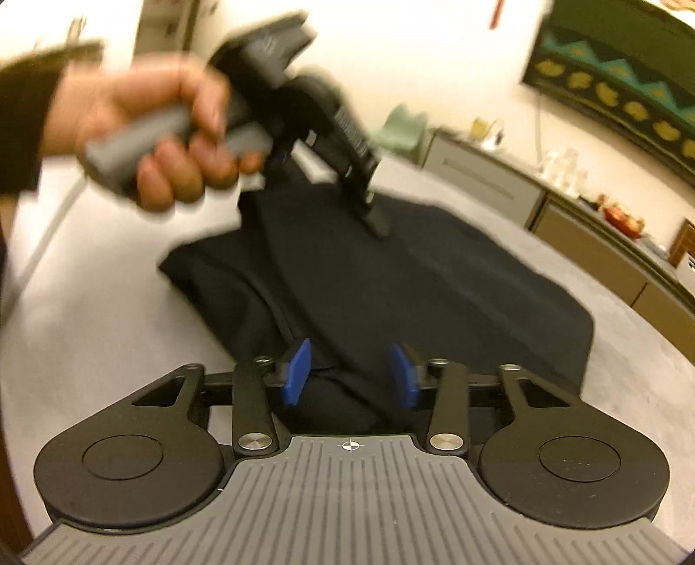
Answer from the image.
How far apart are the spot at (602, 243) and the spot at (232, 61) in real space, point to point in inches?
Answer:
55.6 inches
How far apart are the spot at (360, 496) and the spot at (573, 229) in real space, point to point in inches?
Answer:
56.7 inches
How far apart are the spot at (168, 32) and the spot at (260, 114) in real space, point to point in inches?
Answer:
211.0 inches
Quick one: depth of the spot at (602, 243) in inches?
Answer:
41.4 inches
